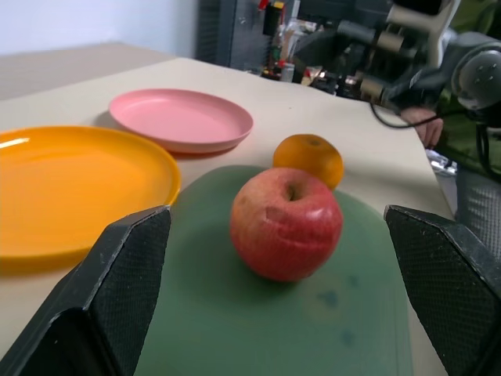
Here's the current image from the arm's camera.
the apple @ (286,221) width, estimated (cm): 7
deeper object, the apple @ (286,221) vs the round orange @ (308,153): round orange
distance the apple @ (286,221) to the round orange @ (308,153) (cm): 14
